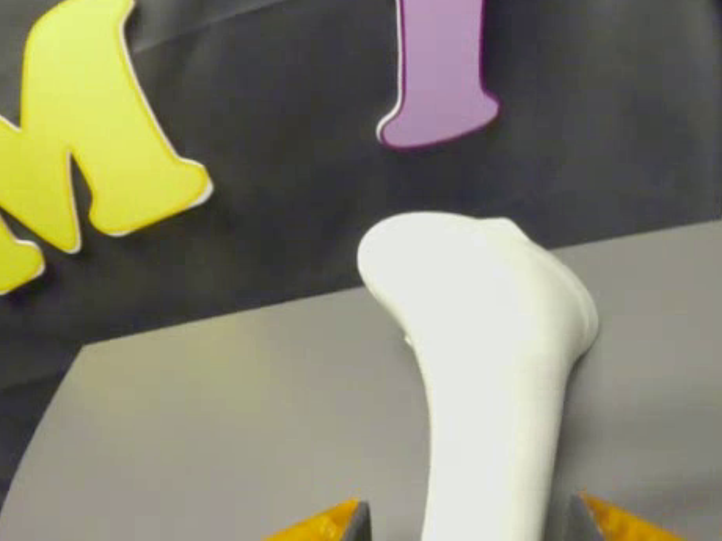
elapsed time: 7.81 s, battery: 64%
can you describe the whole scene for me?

a smooth white object with a rounded, wider top sits on a grey surface. behind it is a black backdrop with a yellow letter m and part of a purple letter on it. the orange tips of a gripper poke in at the bottom edge.

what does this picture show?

it shows a smooth white object on a grey surface, with yellow and purple letters on a black background behind it and orange gripper tips at the bottom.

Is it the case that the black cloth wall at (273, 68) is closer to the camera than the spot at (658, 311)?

Nope

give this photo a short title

white object below colorful letters

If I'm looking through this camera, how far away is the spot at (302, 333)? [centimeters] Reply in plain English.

The spot at (302, 333) has a depth from the camera of 29.0 centimeters.

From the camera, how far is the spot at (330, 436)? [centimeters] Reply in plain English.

The range from the camera to the spot at (330, 436) is 21.1 centimeters.

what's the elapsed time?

the elapsed time is 7.81 s.

